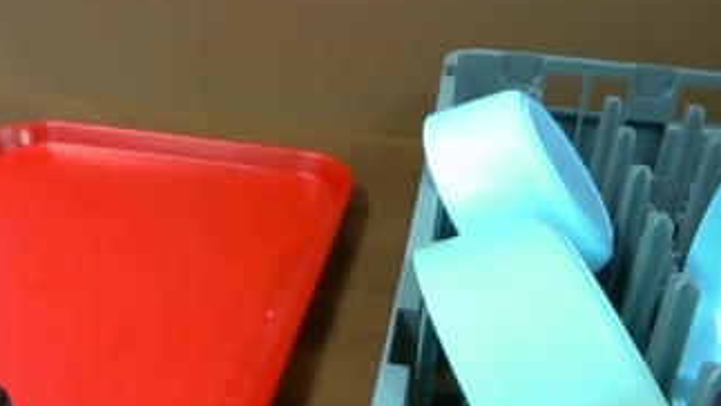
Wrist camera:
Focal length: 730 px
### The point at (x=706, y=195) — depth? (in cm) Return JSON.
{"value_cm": 46.7}

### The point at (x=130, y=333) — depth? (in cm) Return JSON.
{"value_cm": 39.2}

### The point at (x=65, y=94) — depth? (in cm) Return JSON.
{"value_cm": 68.3}

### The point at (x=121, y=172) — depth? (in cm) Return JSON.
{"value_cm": 54.9}

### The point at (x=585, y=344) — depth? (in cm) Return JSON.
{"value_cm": 21.1}

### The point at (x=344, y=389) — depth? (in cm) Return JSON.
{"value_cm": 36.7}

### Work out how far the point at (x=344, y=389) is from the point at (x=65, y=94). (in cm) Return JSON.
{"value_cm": 46.1}

